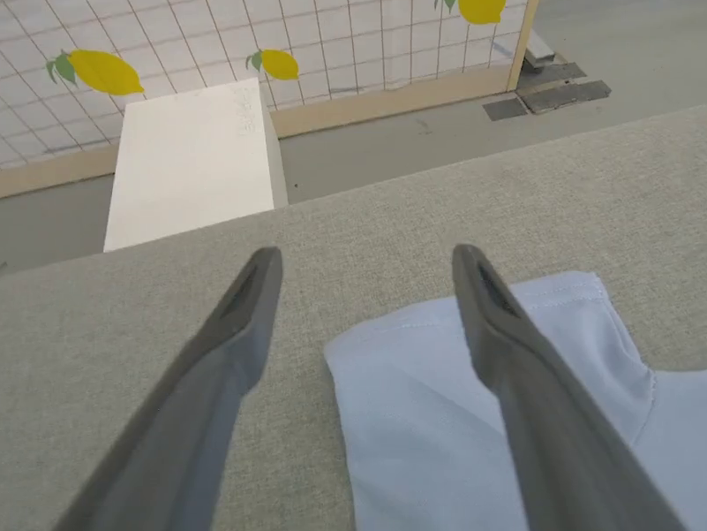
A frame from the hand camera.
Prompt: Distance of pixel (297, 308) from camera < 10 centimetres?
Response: No.

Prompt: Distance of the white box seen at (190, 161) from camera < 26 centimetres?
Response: No.

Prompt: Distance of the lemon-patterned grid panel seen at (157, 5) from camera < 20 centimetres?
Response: No.

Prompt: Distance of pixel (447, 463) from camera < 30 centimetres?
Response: Yes.

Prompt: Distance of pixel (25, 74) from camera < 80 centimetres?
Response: Yes.

